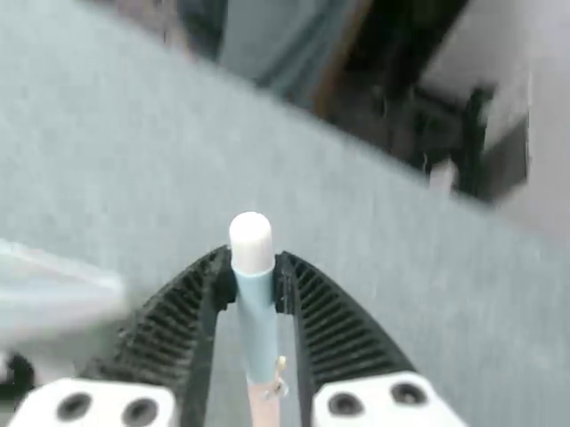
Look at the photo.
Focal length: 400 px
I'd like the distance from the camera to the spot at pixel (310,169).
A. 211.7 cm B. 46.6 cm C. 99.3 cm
B

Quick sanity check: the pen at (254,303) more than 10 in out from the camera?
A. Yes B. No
B

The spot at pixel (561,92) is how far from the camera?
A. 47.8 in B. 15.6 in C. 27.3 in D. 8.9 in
A

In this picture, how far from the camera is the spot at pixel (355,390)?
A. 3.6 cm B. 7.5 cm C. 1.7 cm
B

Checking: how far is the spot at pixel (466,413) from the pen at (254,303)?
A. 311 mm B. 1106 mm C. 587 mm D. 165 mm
A

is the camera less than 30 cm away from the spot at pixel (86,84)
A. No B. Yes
A

